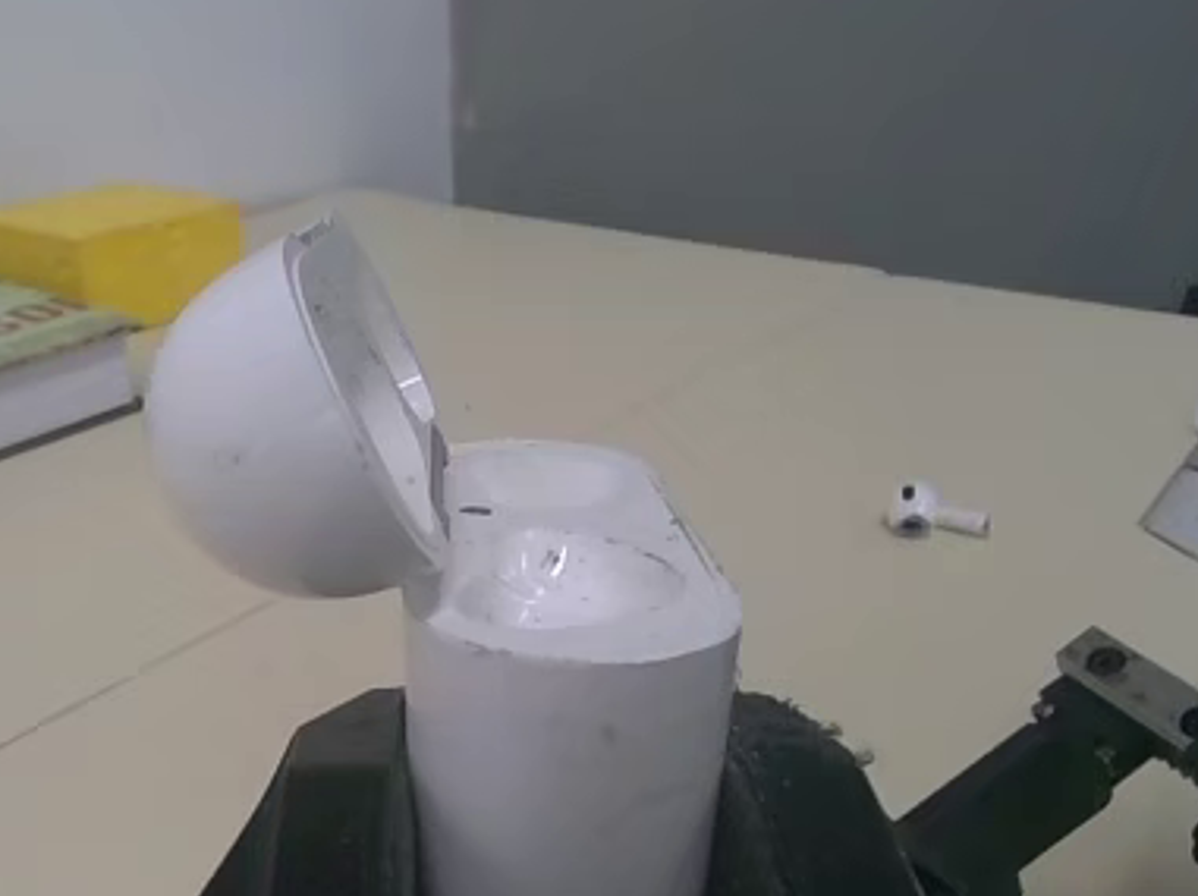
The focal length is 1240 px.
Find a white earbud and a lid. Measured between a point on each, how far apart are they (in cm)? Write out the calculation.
White earbud: at (919, 514), depth ≈ 37.6 cm
Lid: at (290, 407), depth ≈ 6.5 cm
Difference across the image ≈ 15.4 cm
Depth difference = 37.6 - 6.5 = 31.1 cm
Straight-line distance = sqrt(difference across the image^2 + depth difference^2) = sqrt(15.4^2 + 31.1^2) = 34.7 cm
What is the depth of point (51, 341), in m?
0.47
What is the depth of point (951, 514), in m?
0.38
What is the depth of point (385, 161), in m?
0.88
